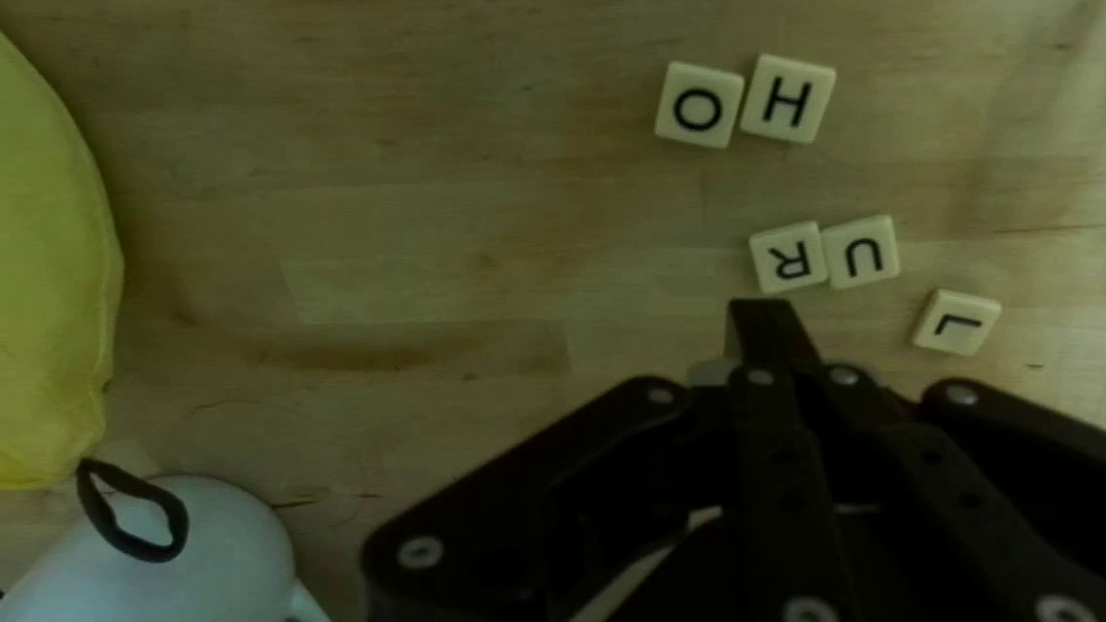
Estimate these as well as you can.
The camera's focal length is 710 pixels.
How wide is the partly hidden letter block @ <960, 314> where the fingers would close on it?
2.0 centimetres
